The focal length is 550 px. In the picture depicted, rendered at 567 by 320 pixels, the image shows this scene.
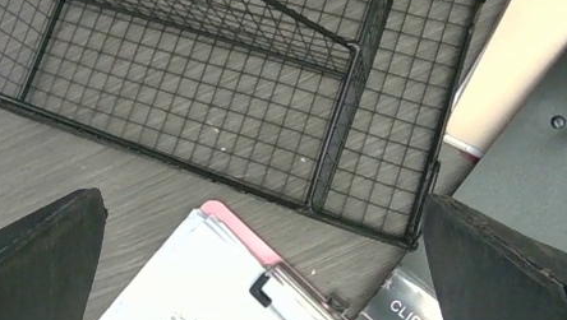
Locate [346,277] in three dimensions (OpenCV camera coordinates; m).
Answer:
(0.040, 0.074, 0.354)

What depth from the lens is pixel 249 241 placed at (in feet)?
1.198

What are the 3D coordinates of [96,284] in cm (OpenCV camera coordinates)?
(-12.9, 8.6, 38.1)

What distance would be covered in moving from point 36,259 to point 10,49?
37.1 cm

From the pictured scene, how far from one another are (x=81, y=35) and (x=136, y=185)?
5.01 inches

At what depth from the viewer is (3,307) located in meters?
0.094

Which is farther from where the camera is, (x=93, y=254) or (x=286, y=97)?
(x=286, y=97)

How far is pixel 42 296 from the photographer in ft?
0.361

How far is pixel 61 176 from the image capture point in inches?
15.73

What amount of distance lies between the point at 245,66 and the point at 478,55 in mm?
156

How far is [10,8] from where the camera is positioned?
42.7 centimetres

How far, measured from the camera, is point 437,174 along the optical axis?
349 mm

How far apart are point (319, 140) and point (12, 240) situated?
10.92 inches

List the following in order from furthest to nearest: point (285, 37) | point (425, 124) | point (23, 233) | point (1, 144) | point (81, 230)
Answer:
point (1, 144), point (285, 37), point (425, 124), point (81, 230), point (23, 233)

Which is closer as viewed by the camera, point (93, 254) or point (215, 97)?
point (93, 254)

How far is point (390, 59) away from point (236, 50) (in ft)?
0.352

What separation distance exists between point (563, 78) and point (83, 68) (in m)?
0.329

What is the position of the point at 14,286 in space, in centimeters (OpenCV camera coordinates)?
(-4.8, 2.3, 9.8)

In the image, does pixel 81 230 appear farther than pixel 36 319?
Yes

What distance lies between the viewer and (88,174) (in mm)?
396

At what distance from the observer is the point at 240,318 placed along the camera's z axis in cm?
35.5

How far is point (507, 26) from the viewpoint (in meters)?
0.348

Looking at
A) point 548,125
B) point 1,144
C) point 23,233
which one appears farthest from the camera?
point 1,144
